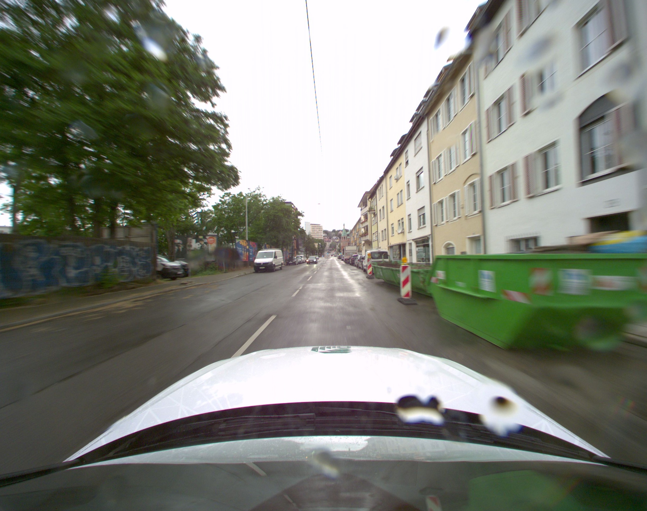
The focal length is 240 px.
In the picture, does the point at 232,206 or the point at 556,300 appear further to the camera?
the point at 232,206

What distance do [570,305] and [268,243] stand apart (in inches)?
1587

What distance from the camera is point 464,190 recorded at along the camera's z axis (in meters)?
14.1

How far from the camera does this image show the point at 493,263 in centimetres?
378

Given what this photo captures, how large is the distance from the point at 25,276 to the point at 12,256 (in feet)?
2.52

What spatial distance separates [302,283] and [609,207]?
37.1 feet

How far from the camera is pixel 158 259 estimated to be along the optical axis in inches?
574

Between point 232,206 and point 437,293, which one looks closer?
point 437,293

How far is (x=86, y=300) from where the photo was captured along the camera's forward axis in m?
8.24

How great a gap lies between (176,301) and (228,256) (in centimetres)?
1775

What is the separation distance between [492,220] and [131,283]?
18.2 meters

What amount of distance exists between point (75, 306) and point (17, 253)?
312cm

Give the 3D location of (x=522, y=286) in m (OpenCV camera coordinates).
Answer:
(2.66, 0.44, 3.32)

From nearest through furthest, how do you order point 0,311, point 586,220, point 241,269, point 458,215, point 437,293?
point 437,293 < point 0,311 < point 586,220 < point 458,215 < point 241,269

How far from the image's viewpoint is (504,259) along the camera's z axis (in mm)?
3652

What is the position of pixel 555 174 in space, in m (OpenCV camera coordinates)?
(8.21, -2.86, 8.76)

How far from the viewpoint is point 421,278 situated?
27.2 feet

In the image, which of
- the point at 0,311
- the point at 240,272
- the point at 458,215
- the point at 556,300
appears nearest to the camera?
the point at 556,300

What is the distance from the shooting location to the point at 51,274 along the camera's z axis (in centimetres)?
899

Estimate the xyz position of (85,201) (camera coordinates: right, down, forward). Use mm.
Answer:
(-11060, -2381, 11062)

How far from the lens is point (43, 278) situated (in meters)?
8.73

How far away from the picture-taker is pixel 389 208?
104ft

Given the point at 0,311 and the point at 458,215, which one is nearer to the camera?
the point at 0,311
